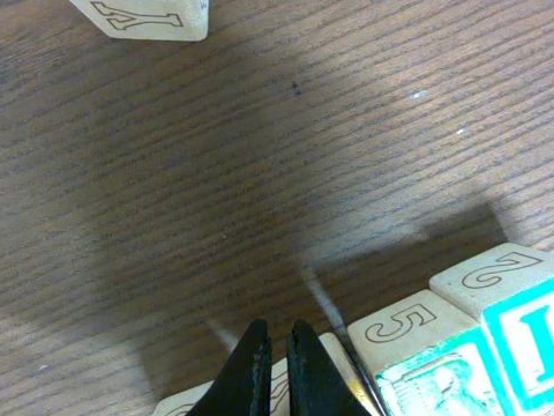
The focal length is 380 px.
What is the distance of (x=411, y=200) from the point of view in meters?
0.12

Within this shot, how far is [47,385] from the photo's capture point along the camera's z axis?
0.12 metres

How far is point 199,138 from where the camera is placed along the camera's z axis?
11.4 cm

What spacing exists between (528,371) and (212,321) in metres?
0.09

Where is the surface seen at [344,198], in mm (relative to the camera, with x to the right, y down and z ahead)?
(21, -3, 117)

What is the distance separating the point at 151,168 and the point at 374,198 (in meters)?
0.07

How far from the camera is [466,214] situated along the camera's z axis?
0.393ft

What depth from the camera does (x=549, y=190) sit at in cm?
12.1

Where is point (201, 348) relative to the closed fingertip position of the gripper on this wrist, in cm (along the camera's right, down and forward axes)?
(-2.3, 1.1, 2.3)

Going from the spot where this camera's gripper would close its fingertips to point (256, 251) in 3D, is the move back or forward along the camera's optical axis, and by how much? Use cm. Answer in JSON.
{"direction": "forward", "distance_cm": 2.2}

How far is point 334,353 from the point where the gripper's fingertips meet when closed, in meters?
0.03

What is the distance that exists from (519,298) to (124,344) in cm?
11.3

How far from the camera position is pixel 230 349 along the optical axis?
0.12 m

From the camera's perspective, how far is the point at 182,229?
0.12m

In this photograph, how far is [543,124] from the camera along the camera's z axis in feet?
0.39

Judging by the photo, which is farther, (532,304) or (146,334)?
(146,334)

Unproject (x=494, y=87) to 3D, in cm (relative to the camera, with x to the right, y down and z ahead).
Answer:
(6.8, -3.8, 11.7)

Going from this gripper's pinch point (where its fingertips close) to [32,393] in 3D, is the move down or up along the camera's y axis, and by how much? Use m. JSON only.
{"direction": "down", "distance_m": 0.025}

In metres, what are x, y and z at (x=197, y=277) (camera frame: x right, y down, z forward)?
(-0.025, 0.022, 0.117)

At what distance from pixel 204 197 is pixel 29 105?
0.06 metres

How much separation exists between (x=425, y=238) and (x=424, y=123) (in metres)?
0.04

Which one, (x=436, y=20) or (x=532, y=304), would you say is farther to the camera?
(x=436, y=20)

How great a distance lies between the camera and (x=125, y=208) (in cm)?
11.4

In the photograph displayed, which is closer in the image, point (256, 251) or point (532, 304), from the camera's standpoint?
point (532, 304)
